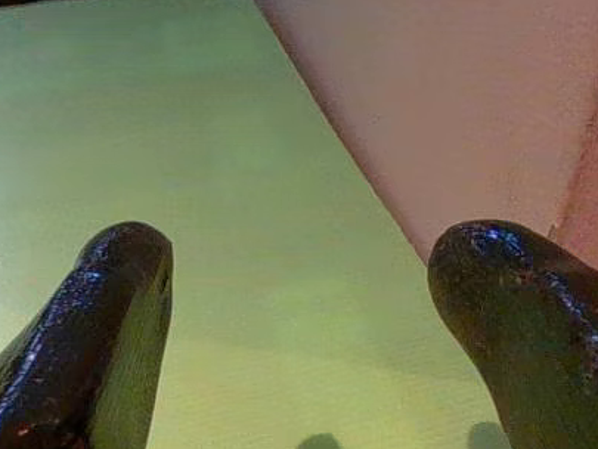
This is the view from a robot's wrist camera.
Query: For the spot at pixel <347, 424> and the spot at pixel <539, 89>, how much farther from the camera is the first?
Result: 1.6 inches.
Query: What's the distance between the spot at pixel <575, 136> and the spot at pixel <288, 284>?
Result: 5.4 inches.
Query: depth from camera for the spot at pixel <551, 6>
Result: 6.0 inches.
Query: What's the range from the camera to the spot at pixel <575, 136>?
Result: 6.0 inches.
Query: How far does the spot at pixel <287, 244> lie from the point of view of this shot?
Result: 11.1 inches.
